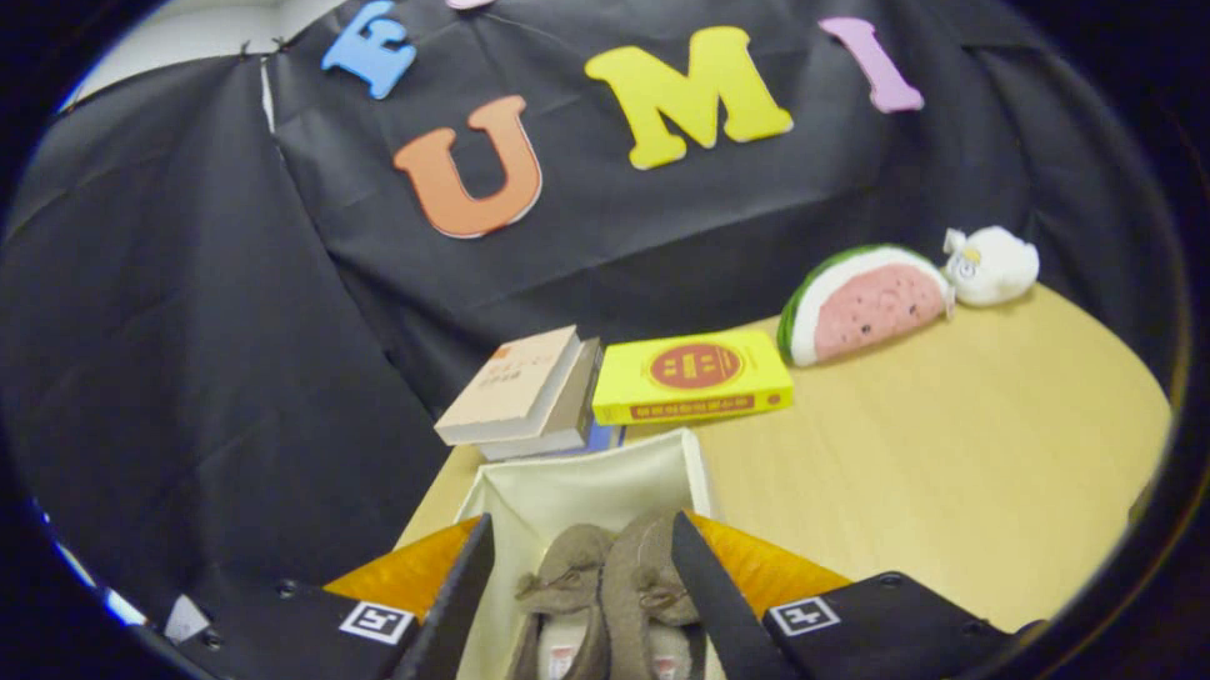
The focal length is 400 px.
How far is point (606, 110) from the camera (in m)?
0.672
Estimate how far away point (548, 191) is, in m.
0.770
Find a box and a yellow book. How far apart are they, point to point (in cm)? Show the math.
Box: pixel (544, 494), depth ~ 32.4 cm
Yellow book: pixel (710, 375), depth ~ 52.5 cm
Difference in the image plane ~ 22.4 cm
Depth difference = 52.5 - 32.4 = 20.1 cm
Total distance = sqrt(difference in the image plane**2 + depth difference**2) = sqrt(22.4**2 + 20.1**2) = 30.1 cm
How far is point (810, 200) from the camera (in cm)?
69.0
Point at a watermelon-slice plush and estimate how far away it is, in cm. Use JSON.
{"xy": [876, 290], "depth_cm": 46.8}
